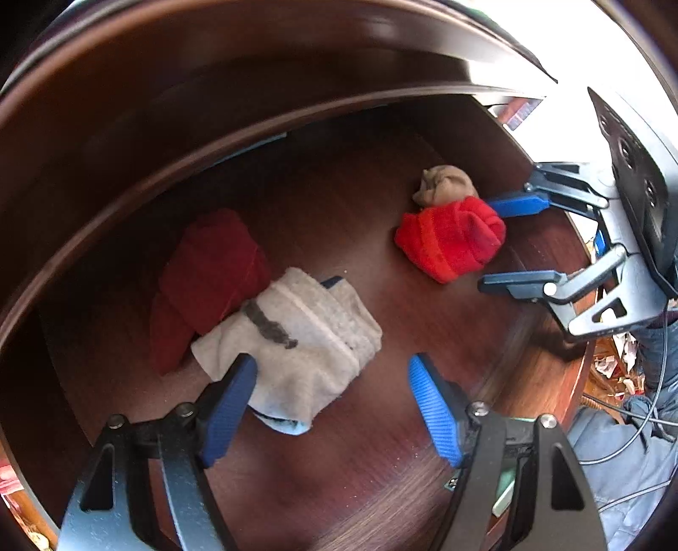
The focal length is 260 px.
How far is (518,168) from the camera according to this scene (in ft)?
0.602

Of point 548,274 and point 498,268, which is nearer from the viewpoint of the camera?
point 548,274

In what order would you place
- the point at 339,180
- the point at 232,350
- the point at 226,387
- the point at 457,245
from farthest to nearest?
1. the point at 339,180
2. the point at 457,245
3. the point at 232,350
4. the point at 226,387

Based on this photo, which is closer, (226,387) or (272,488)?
(226,387)

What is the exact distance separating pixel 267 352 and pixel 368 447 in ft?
0.304

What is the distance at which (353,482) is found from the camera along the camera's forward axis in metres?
0.135

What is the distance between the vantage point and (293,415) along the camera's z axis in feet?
0.359

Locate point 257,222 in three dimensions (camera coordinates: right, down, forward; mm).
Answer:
(-51, -46, 167)

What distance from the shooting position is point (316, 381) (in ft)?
0.381

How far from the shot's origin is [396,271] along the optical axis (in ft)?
0.600

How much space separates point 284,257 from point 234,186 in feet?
0.226

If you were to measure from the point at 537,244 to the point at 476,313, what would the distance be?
105 mm

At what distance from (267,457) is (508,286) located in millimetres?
186

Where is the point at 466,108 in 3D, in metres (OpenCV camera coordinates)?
(0.136, -0.183, 0.187)

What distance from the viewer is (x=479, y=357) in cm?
18.2

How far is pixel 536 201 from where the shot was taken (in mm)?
143

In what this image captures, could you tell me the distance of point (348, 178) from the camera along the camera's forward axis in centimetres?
19.5

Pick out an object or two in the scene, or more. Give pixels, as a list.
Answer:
- dark red roll (211, 271)
